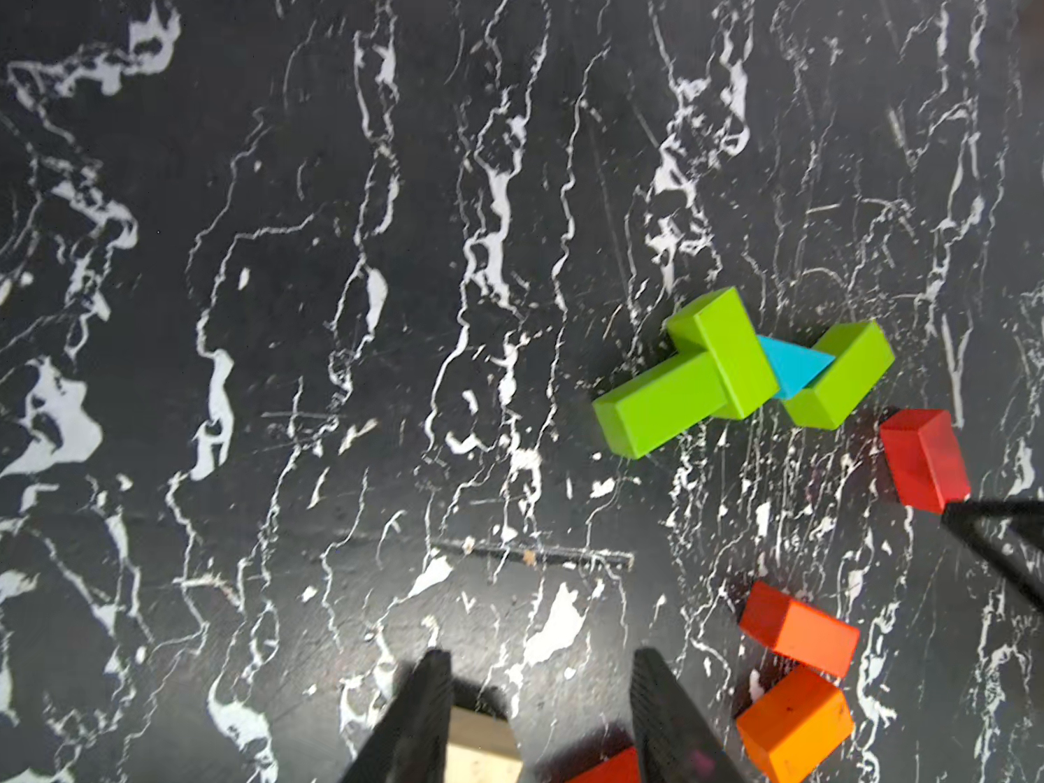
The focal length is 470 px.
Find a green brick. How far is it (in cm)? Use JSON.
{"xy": [710, 327], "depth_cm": 23.9}
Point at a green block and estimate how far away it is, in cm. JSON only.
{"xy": [822, 406], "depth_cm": 26.3}
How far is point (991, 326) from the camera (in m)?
0.345
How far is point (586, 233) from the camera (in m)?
0.247
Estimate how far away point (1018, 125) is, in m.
0.345
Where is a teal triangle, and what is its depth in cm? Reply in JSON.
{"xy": [794, 362], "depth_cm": 25.7}
